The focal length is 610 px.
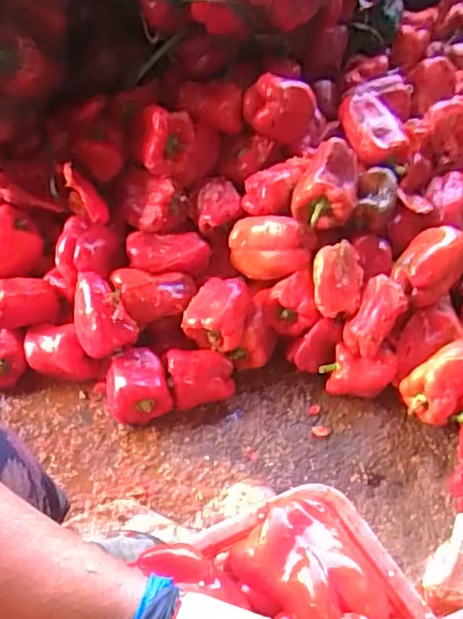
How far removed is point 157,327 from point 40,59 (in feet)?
1.29

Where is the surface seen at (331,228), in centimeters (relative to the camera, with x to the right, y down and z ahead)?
(14.5, -10.9, 98.7)

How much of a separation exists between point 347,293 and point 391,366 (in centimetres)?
12.4

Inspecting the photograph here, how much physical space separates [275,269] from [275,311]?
0.211 ft

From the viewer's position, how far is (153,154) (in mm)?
978

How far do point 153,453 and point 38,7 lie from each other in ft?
2.13

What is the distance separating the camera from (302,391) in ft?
3.15

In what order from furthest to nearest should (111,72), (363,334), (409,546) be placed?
(111,72), (363,334), (409,546)

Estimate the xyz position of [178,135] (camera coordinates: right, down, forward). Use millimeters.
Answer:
(-86, -247, 997)

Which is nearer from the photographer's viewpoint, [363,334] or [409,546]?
[409,546]

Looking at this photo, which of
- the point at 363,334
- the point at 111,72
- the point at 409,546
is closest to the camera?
the point at 409,546

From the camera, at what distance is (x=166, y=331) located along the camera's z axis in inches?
37.28

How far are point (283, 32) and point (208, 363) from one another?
0.54 metres

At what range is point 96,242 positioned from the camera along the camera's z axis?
94.2cm

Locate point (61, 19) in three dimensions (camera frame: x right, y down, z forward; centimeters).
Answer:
(-25.7, -41.1, 100.3)

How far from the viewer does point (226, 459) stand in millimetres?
872

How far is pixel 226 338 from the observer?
90.1cm

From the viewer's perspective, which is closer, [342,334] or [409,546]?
[409,546]

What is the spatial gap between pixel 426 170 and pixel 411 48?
368 mm

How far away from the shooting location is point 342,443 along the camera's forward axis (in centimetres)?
90.4

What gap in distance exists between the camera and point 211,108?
3.475 feet

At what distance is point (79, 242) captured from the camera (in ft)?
3.03

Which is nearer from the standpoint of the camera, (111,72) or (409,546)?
(409,546)
